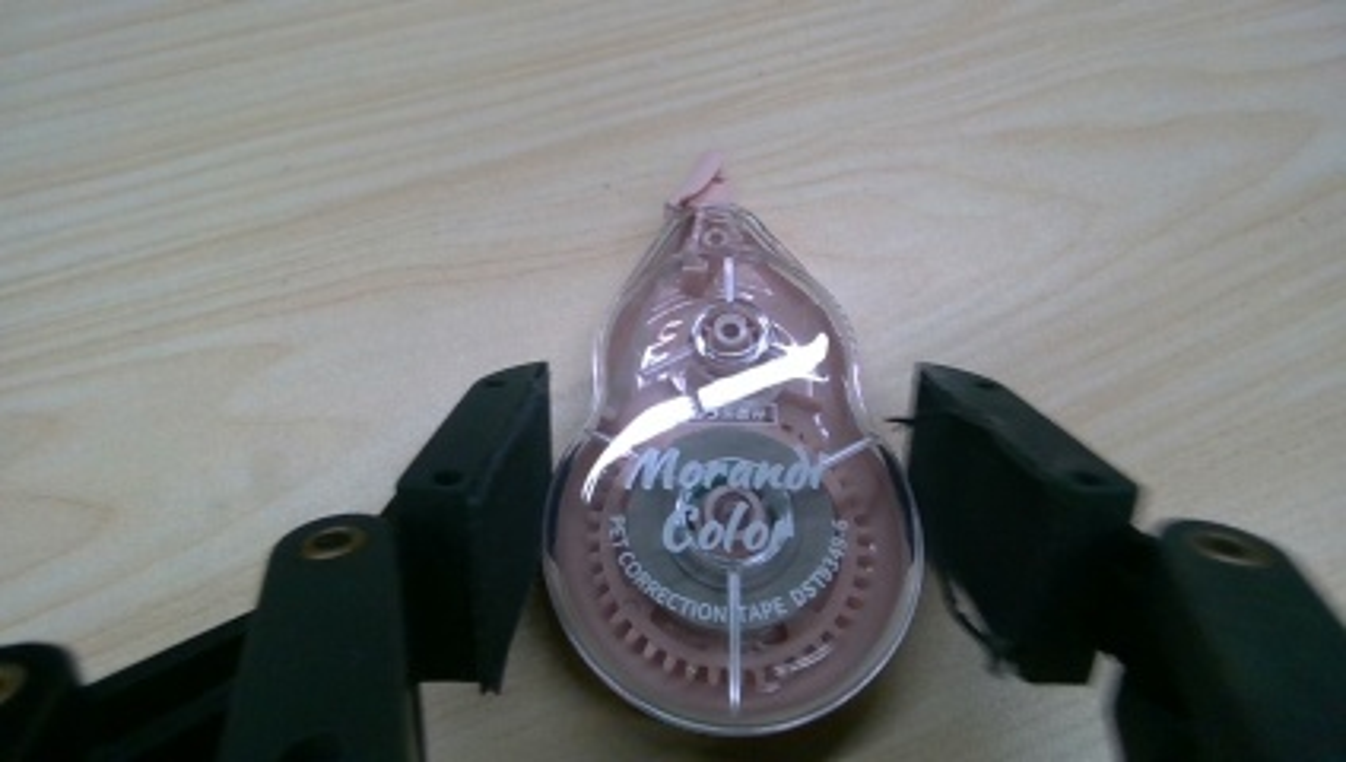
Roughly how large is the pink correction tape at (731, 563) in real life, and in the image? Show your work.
Real span ≈ 6.2 cm
Opposite edges: (632, 273), (795, 724)
Apparent span = √((795 - 632)² + (724 - 273)²) = 480 px
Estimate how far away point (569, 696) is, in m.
0.10
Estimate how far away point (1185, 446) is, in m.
0.11
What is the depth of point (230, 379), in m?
0.12
